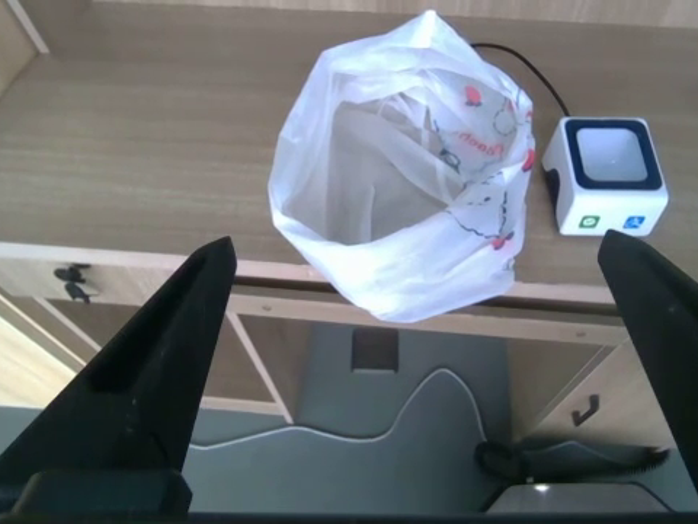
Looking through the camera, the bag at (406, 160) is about 0.538 m away.
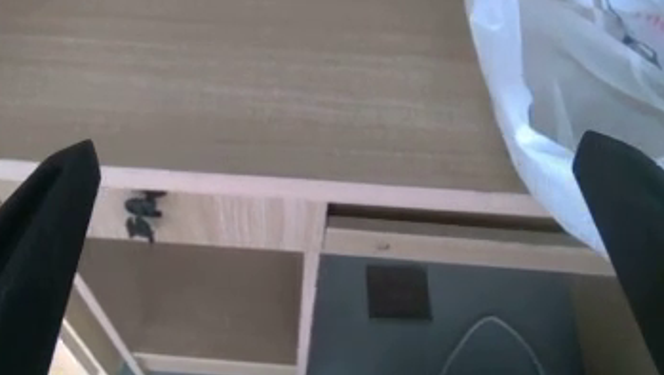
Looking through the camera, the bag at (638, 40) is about 0.572 m away.
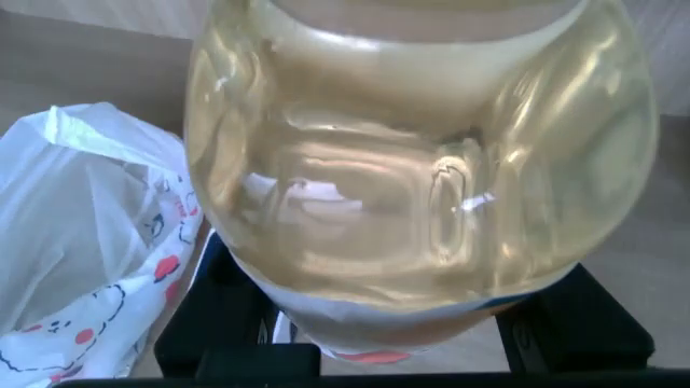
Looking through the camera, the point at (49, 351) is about 0.292 m away.
